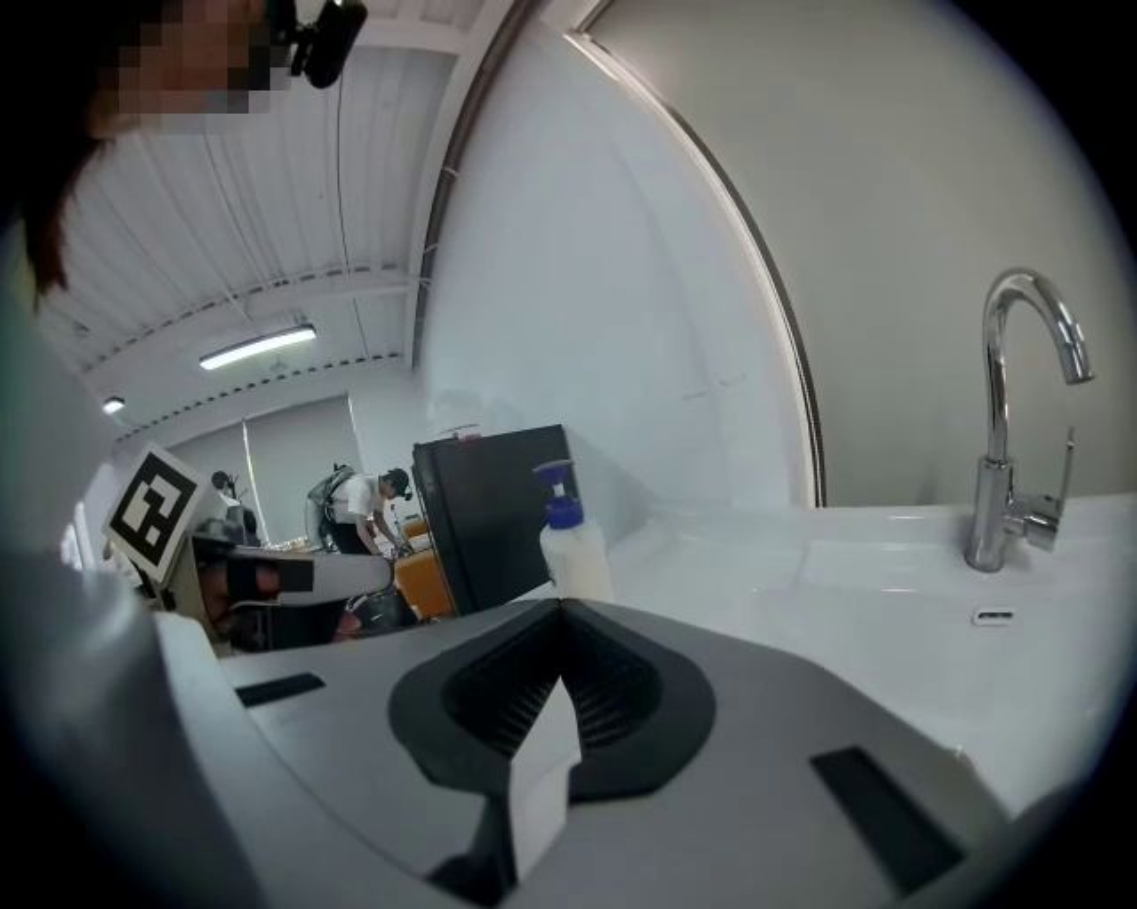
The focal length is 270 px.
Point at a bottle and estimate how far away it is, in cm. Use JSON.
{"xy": [574, 556], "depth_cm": 20.0}
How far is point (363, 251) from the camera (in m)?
1.487
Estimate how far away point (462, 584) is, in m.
0.569
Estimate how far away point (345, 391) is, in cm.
291.5
